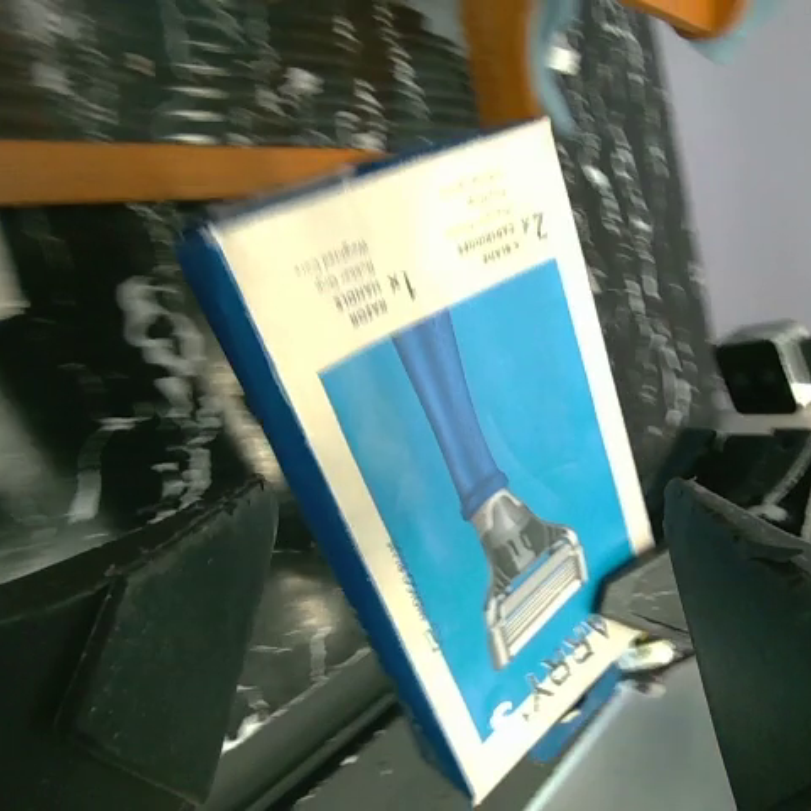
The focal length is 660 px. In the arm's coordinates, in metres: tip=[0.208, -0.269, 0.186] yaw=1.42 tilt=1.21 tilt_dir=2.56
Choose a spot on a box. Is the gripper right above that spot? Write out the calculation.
Box: at (399, 308)
Going straight down, the gripper lands at: (357, 497)
Error right in the picture ≈ 0.003 m
Error up in the picture ≈ 0.051 m
Picture right, in the arm's axes = (cos(yaw), sin(yaw)) = (cos(1.42), sin(1.42)) = (0.150, 0.989)
Picture up, in the arm's axes = (-sin(yaw), cos(yaw)) = (-0.989, 0.150)
Move = error right × picture right + error up × picture up = 0.003 × (0.150, 0.989) + 0.051 × (-0.989, 0.150) = (-0.050, 0.011) m
New position = tip + move = (0.208, -0.269) + (-0.050, 0.011) = (0.158, -0.258) m
Length of the move = √((-0.050)² + 0.011²) = 0.051 m
Lined up (within 0.02 m)? 0.051 ≥ 0.02, so no
